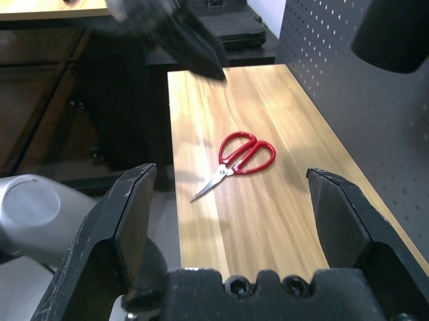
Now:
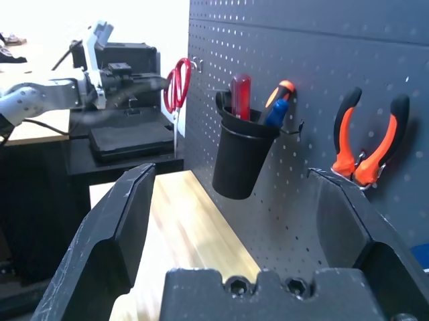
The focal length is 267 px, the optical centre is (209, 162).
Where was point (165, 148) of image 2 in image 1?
[251, 42]
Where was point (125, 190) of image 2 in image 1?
on the gripper
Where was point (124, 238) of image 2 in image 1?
on the gripper
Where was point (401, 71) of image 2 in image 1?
out of view
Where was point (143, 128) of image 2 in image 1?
[226, 18]
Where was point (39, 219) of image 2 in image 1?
[119, 110]
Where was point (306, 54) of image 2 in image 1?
out of view
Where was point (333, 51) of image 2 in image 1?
out of view
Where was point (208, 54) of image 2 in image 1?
out of view
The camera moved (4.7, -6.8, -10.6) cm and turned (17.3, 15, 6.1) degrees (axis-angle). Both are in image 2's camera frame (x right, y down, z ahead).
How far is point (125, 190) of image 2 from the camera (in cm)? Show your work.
Same point in image 1: it moves with the camera, so can't triangulate
Estimated depth ≈ 9.7 cm
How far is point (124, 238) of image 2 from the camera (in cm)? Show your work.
Same point in image 1: it moves with the camera, so can't triangulate
Estimated depth ≈ 8.3 cm
